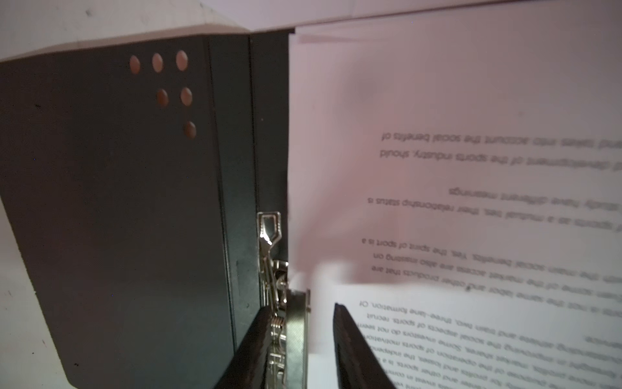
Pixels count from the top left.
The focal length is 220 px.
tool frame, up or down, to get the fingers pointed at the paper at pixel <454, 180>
up
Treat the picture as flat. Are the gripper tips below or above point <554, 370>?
above
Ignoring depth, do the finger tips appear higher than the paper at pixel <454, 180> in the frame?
no
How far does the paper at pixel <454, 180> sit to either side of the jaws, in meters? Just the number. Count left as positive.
-0.064
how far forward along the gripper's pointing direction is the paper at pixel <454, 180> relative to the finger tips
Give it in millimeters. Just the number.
19
